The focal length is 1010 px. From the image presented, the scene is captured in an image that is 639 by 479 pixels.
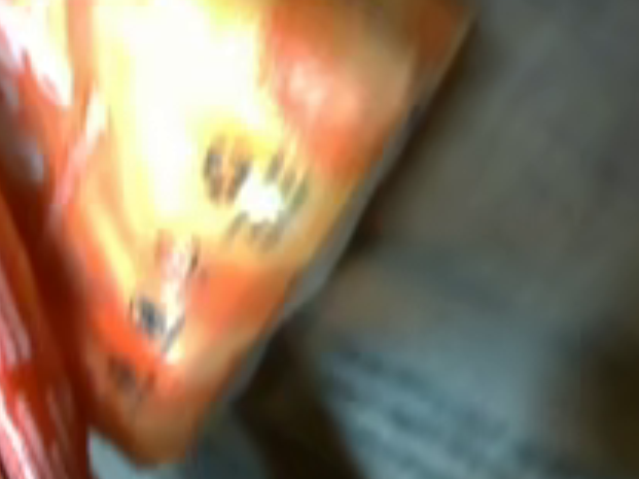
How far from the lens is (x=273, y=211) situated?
0.279 ft

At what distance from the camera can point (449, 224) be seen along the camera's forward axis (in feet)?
0.354

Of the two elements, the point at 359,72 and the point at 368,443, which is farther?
the point at 368,443

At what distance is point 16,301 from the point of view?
91 mm

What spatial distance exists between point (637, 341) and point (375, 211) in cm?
3.0

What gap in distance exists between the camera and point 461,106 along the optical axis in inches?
4.09

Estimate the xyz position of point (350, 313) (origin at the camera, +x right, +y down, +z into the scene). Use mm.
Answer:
(3, 9, 115)

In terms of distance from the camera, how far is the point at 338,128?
81 mm

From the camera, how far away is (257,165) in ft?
0.276

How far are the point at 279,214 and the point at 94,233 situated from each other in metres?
0.019

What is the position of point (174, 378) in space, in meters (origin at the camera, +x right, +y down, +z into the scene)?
(-0.014, 0.013, 0.095)

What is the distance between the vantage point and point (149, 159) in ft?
0.287

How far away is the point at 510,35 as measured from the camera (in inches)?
3.95

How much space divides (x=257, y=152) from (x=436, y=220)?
30 millimetres

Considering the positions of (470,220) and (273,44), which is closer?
(273,44)

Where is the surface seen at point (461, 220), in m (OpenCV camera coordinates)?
(0.014, -0.002, 0.107)

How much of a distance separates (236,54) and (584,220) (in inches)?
1.61

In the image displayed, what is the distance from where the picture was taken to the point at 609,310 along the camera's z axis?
10.5cm
